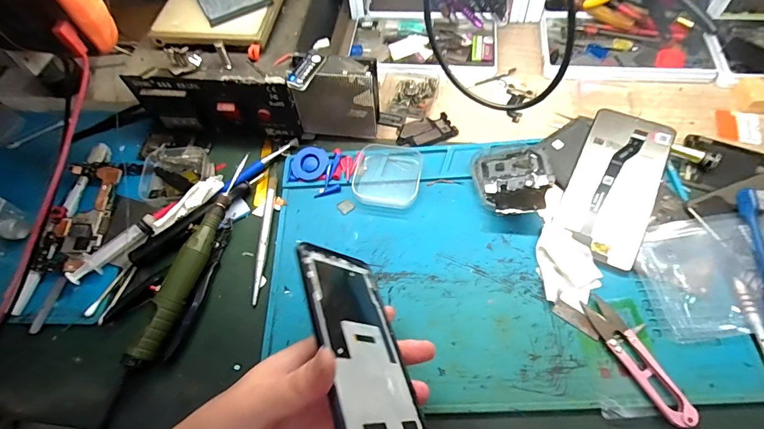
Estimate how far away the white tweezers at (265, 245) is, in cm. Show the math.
Edges: (272, 172), (256, 305)
Real span across the view ≈ 12.9 cm
Span in pixels = √((272 - 256)² + (305 - 172)²) = 134 px
Focal length ≈ 410 px
Depth = focal length × real span / span in pixels = 410 × 12.9 / 134 = 39.5 cm
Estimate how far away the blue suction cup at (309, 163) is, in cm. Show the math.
Edges: (290, 163), (329, 163)
Real span across the view ≈ 4.0 cm
Span in pixels = 329 - 290 = 39 px
Depth = focal length × real span / span in pixels = 410 × 4.0 / 39 = 42.1 cm
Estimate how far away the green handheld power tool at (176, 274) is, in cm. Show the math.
Edges: (226, 193), (134, 366)
Real span across the view ≈ 17.2 cm
Span in pixels = √((226 - 134)² + (366 - 193)²) = 196 px
Depth = focal length × real span / span in pixels = 410 × 17.2 / 196 = 36.0 cm
